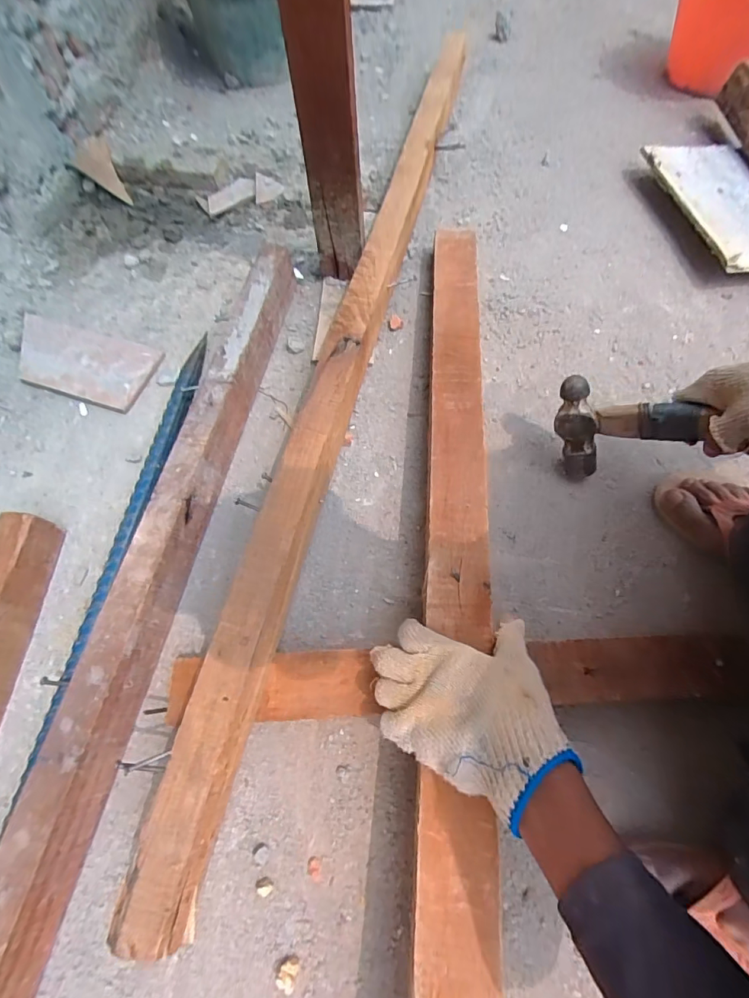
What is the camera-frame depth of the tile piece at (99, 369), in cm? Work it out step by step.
Opposite edges: (21, 335), (154, 375)
Physical size parallel to the image plane ≈ 17.4 cm
Size in the image = √((154 − 21)² + (375 − 335)²) = 139 px
Focal length ≈ 460 px
Depth = focal length × physical size / size in the image = 460 × 17.4 / 139 = 57.6 cm
